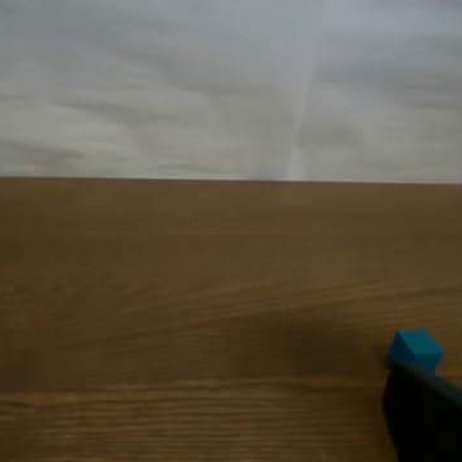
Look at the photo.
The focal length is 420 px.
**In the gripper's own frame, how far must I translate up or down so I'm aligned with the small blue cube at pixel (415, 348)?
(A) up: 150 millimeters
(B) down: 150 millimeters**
B

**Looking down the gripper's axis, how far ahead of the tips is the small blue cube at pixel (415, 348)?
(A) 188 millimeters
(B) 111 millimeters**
A

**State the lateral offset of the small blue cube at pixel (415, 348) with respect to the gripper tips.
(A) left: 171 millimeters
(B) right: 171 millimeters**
B

